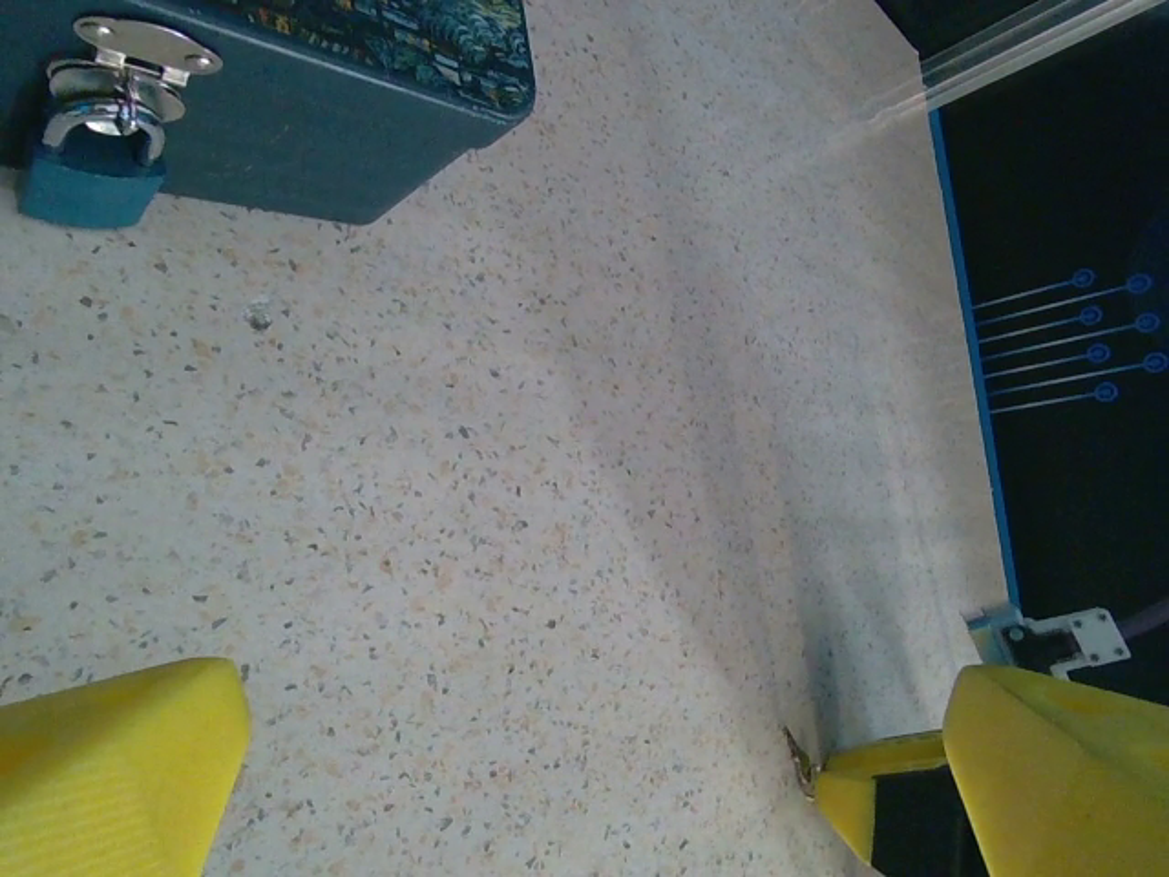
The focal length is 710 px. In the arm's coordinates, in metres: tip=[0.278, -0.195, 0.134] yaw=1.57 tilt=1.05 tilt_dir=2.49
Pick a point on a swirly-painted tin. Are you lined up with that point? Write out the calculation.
Swirly-painted tin: at (347, 128)
Where the gripper would land if lowered straight down: (235, 669)
Offset right in the picture ≈ -0.012 m (measured in the arm's xy plane; from this camera angle, the point appears right of the landing spot)
Offset up in the picture ≈ 0.122 m
Picture right, in the arm's axes = (cos(yaw), sin(yaw)) = (cos(1.57), sin(1.57)) = (0.001, 1.000)
Picture up, in the arm's axes = (-sin(yaw), cos(yaw)) = (-1.000, 0.001)
Move = offset right × picture right + offset up × picture up = -0.012 × (0.001, 1.000) + 0.122 × (-1.000, 0.001) = (-0.122, -0.012) m
New position = tip + move = (0.278, -0.195) + (-0.122, -0.012) = (0.156, -0.207) m
Distance to move = √((-0.122)² + (-0.012)²) = 0.123 m
Lined up (within 0.02 m)? 0.123 ≥ 0.02, so no
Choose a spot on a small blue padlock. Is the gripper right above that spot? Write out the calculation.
Small blue padlock: at (92, 156)
Where the gripper would land if lowered straight down: (235, 669)
Offset right in the picture ≈ -0.055 m
Offset up in the picture ≈ 0.105 m
Picture right, in the arm's axes = (cos(yaw), sin(yaw)) = (cos(1.57), sin(1.57)) = (0.001, 1.000)
Picture up, in the arm's axes = (-sin(yaw), cos(yaw)) = (-1.000, 0.001)
Move = offset right × picture right + offset up × picture up = -0.055 × (0.001, 1.000) + 0.105 × (-1.000, 0.001) = (-0.105, -0.055) m
New position = tip + move = (0.278, -0.195) + (-0.105, -0.055) = (0.173, -0.250) m
Distance to move = √((-0.105)² + (-0.055)²) = 0.119 m
Lined up (within 0.02 m)? 0.119 ≥ 0.02, so no
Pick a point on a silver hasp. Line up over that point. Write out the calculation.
Silver hasp: at (143, 44)
Where the gripper would land if lowered straight down: (235, 669)
Offset right in the picture ≈ -0.055 m
Offset up in the picture ≈ 0.108 m
Picture right, in the arm's axes = (cos(yaw), sin(yaw)) = (cos(1.57), sin(1.57)) = (0.001, 1.000)
Picture up, in the arm's axes = (-sin(yaw), cos(yaw)) = (-1.000, 0.001)
Move = offset right × picture right + offset up × picture up = -0.055 × (0.001, 1.000) + 0.108 × (-1.000, 0.001) = (-0.108, -0.055) m
New position = tip + move = (0.278, -0.195) + (-0.108, -0.055) = (0.170, -0.250) m
Distance to move = √((-0.108)² + (-0.055)²) = 0.121 m
Lined up before moving (within 0.02 m)? 0.121 ≥ 0.02, so no
